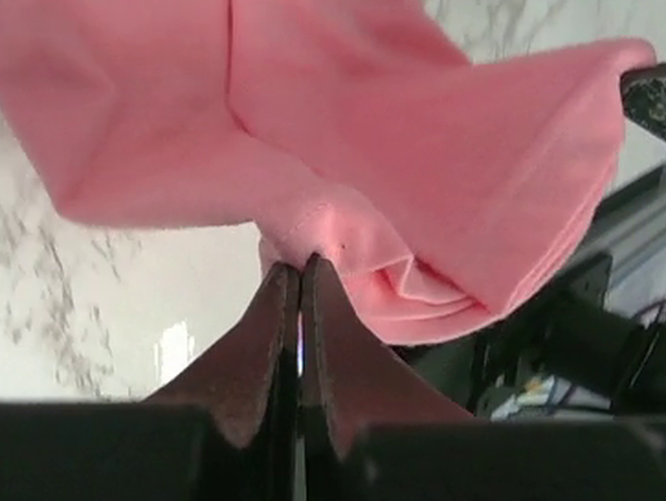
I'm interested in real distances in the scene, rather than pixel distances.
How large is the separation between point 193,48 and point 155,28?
0.055ft

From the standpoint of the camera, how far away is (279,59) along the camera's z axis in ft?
0.84

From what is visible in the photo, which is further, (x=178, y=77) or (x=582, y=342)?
(x=582, y=342)

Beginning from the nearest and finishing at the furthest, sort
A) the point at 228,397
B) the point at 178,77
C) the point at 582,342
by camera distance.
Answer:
the point at 228,397 → the point at 178,77 → the point at 582,342

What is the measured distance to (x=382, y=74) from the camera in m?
0.26

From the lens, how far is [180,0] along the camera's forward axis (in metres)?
0.23

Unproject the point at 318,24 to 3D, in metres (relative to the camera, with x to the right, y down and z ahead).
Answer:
(-0.006, -0.084, 0.263)

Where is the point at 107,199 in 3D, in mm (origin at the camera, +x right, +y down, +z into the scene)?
(-64, -15, 201)

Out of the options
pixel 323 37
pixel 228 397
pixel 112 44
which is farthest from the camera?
pixel 323 37

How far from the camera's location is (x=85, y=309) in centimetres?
24.4

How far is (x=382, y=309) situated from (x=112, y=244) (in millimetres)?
114

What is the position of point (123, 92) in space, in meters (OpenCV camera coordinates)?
(-0.066, -0.049, 0.220)

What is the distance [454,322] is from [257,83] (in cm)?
11.7

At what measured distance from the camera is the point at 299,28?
259mm

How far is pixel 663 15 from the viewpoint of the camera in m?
0.56

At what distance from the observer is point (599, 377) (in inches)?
19.90

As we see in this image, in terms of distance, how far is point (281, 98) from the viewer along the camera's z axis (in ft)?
0.83

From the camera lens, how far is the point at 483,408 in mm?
505

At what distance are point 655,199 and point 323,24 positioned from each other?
1.722ft

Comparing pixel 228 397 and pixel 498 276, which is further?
pixel 498 276

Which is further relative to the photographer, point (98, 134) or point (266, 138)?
point (266, 138)

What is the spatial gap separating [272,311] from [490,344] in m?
0.39

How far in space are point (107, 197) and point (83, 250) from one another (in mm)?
41
